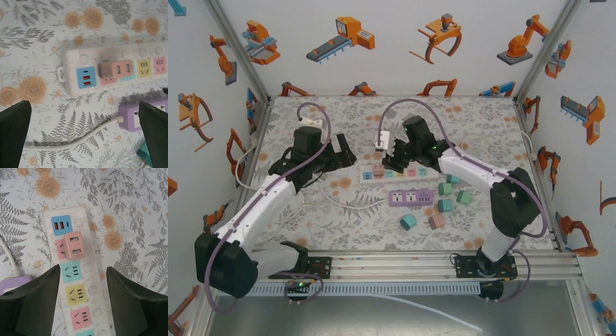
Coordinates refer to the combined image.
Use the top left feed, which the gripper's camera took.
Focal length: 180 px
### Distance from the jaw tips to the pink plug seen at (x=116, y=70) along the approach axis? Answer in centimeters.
10.7 centimeters.

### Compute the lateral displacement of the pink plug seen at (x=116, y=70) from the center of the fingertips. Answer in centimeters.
Right 5.0 centimeters.

